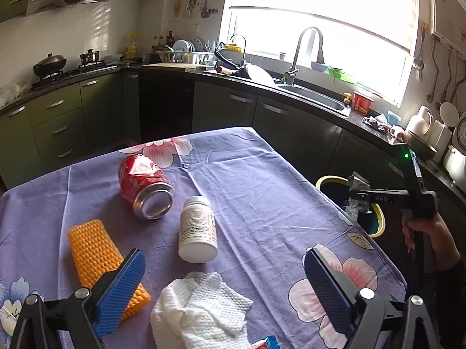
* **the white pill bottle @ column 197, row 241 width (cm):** 4.3
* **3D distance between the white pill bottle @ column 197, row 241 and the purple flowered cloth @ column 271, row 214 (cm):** 15.8
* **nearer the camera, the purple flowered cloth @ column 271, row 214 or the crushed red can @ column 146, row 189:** crushed red can
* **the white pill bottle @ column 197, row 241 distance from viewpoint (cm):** 22.0
